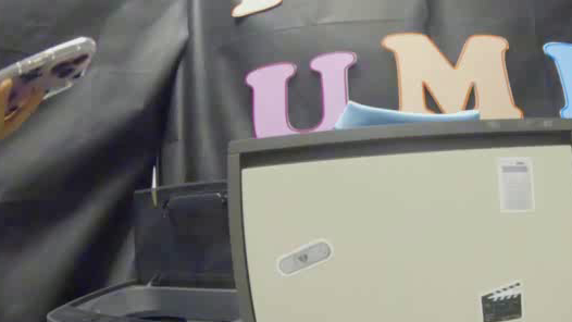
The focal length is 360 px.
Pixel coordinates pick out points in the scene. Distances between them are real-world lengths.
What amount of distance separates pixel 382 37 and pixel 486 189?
2.524ft

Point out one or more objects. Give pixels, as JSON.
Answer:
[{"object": "phone", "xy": [61, 61]}]

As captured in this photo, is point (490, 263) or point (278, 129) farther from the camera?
point (278, 129)

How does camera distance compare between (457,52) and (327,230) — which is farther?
(457,52)

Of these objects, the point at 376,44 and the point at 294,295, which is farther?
the point at 376,44

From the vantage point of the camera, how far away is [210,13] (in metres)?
1.122

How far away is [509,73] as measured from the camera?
29.84 inches

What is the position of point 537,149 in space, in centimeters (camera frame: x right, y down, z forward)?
(20.0, -1.8, 23.7)

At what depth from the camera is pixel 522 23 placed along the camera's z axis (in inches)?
30.59

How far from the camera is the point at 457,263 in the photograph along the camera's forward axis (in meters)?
0.236

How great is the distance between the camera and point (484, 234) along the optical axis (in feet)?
0.770

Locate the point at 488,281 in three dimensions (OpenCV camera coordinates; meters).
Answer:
(0.151, 0.105, 0.224)

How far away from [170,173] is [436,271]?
910 mm

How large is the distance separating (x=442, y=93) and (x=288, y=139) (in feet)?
2.096

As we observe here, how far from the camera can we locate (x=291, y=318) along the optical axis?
0.267 m

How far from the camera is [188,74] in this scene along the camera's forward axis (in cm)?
108.5

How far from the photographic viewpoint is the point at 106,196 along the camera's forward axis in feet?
2.905

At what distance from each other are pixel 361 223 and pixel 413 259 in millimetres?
52
